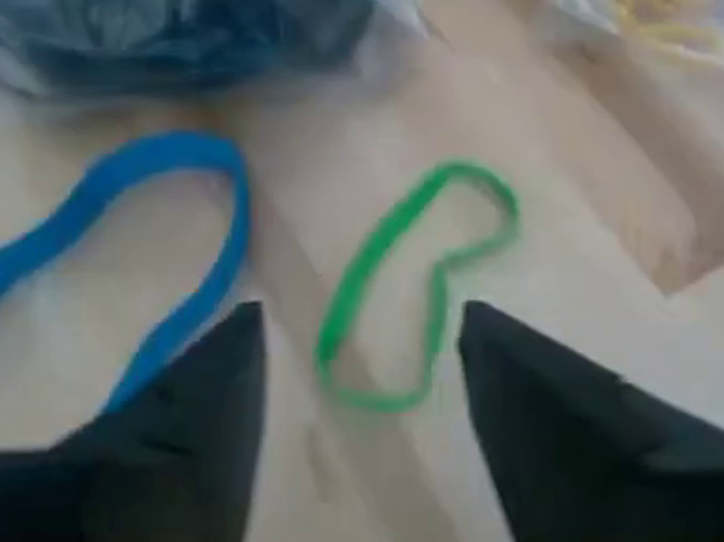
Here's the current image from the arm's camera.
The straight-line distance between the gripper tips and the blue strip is 9 centimetres.
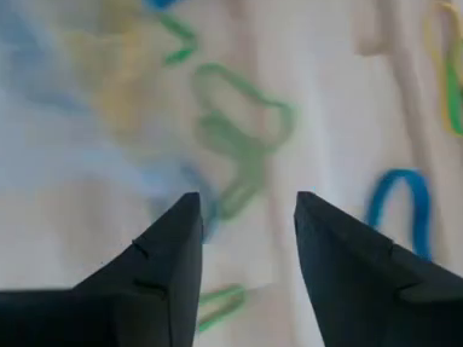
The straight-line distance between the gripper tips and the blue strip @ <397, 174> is 20 centimetres.
